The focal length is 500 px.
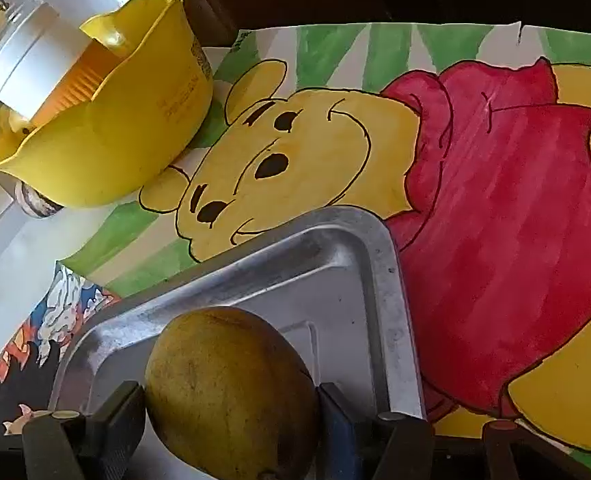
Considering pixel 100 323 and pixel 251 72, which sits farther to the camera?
pixel 251 72

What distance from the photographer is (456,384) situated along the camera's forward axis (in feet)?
0.550

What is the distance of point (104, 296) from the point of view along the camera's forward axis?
29.1 centimetres

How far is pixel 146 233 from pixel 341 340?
0.192 m

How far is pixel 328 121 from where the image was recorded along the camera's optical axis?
311 millimetres

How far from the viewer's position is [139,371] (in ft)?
0.802

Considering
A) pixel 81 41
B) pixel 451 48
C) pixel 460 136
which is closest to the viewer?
pixel 460 136

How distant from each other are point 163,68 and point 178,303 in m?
0.160

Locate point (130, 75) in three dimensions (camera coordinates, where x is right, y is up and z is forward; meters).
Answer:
(-0.098, 0.103, 0.291)

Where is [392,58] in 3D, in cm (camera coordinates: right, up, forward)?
(6.5, 11.7, 31.3)

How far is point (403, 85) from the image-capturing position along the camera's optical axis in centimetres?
29.3

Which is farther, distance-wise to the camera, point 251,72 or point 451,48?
point 251,72

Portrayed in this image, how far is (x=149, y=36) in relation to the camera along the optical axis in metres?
0.286

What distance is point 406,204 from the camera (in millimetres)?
238

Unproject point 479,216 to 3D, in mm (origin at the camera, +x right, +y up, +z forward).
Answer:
(80, 11, 212)

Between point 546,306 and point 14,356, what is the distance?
336 millimetres

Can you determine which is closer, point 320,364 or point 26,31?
point 320,364

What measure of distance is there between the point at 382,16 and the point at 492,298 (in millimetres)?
491

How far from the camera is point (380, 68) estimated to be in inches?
12.32

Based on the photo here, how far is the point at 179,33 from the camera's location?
0.315 meters

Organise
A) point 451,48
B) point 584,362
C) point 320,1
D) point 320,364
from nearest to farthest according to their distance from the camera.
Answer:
1. point 584,362
2. point 320,364
3. point 451,48
4. point 320,1

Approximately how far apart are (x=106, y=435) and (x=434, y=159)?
8.02 inches

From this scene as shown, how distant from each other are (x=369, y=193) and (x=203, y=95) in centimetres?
16.5
